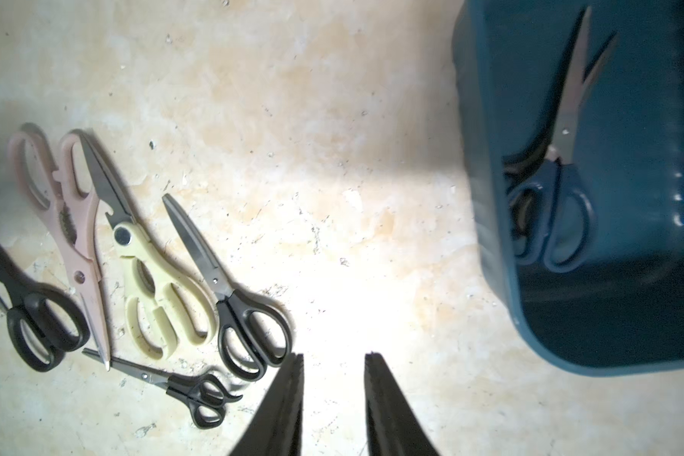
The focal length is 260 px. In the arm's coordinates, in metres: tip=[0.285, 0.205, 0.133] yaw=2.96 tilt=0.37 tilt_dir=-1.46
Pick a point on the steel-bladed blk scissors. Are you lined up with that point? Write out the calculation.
Steel-bladed blk scissors: at (238, 309)
Spot straight below the gripper: (345, 269)
Offset right in the picture ≈ -0.092 m
Offset up in the picture ≈ -0.034 m
Picture right, in the arm's axes = (cos(yaw), sin(yaw)) = (cos(2.96), sin(2.96)) = (-0.984, 0.181)
Picture up, in the arm's axes = (-sin(yaw), cos(yaw)) = (-0.181, -0.984)
Move = offset right × picture right + offset up × picture up = -0.092 × (-0.984, 0.181) + (-0.034) × (-0.181, -0.984) = (0.097, 0.017) m
Target = tip + move = (0.285, 0.205) + (0.097, 0.017) = (0.382, 0.222) m
Distance to move = √(0.097² + 0.017²) = 0.098 m
Lined up (within 0.02 m)? 0.098 ≥ 0.02, so no
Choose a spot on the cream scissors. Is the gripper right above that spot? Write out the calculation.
Cream scissors: at (167, 317)
Spot straight below the gripper: (345, 269)
Offset right in the picture ≈ -0.167 m
Offset up in the picture ≈ -0.049 m
Picture right, in the arm's axes = (cos(yaw), sin(yaw)) = (cos(2.96), sin(2.96)) = (-0.984, 0.181)
Picture up, in the arm's axes = (-sin(yaw), cos(yaw)) = (-0.181, -0.984)
Move = offset right × picture right + offset up × picture up = -0.167 × (-0.984, 0.181) + (-0.049) × (-0.181, -0.984) = (0.173, 0.018) m
Target = tip + move = (0.285, 0.205) + (0.173, 0.018) = (0.458, 0.223) m
Distance to move = √(0.173² + 0.018²) = 0.174 m
Lined up (within 0.02 m)? 0.174 ≥ 0.02, so no
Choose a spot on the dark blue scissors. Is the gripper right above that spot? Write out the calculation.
Dark blue scissors: at (555, 183)
Spot straight below the gripper: (345, 269)
Offset right in the picture ≈ 0.143 m
Offset up in the picture ≈ 0.066 m
Picture right, in the arm's axes = (cos(yaw), sin(yaw)) = (cos(2.96), sin(2.96)) = (-0.984, 0.181)
Picture up, in the arm's axes = (-sin(yaw), cos(yaw)) = (-0.181, -0.984)
Move = offset right × picture right + offset up × picture up = 0.143 × (-0.984, 0.181) + 0.066 × (-0.181, -0.984) = (-0.153, -0.039) m
Target = tip + move = (0.285, 0.205) + (-0.153, -0.039) = (0.132, 0.166) m
Distance to move = √((-0.153)² + (-0.039)²) = 0.158 m
Lined up (within 0.02 m)? 0.158 ≥ 0.02, so no
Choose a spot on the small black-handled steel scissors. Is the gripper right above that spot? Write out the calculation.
Small black-handled steel scissors: at (30, 312)
Spot straight below the gripper: (345, 269)
Offset right in the picture ≈ -0.295 m
Offset up in the picture ≈ -0.045 m
Picture right, in the arm's axes = (cos(yaw), sin(yaw)) = (cos(2.96), sin(2.96)) = (-0.984, 0.181)
Picture up, in the arm's axes = (-sin(yaw), cos(yaw)) = (-0.181, -0.984)
Move = offset right × picture right + offset up × picture up = -0.295 × (-0.984, 0.181) + (-0.045) × (-0.181, -0.984) = (0.298, -0.009) m
Target = tip + move = (0.285, 0.205) + (0.298, -0.009) = (0.583, 0.196) m
Distance to move = √(0.298² + (-0.009)²) = 0.298 m
Lined up (within 0.02 m)? 0.298 ≥ 0.02, so no
